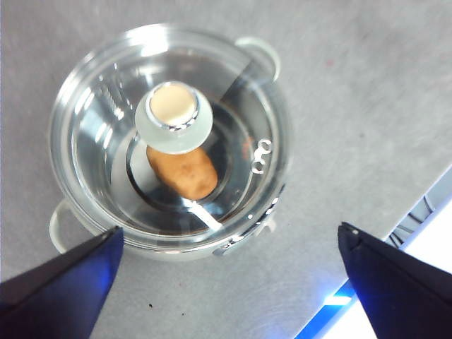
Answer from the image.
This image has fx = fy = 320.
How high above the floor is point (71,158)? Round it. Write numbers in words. thirteen centimetres
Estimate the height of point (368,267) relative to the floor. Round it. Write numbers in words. thirty-five centimetres
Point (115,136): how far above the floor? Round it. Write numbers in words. six centimetres
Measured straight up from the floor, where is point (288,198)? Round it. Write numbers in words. zero centimetres
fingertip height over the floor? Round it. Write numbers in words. thirty-one centimetres
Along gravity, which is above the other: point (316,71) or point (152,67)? point (152,67)
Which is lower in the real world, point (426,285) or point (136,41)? point (136,41)
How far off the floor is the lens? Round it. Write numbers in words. forty-five centimetres
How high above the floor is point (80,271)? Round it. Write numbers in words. thirty-six centimetres
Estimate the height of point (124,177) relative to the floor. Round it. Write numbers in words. three centimetres
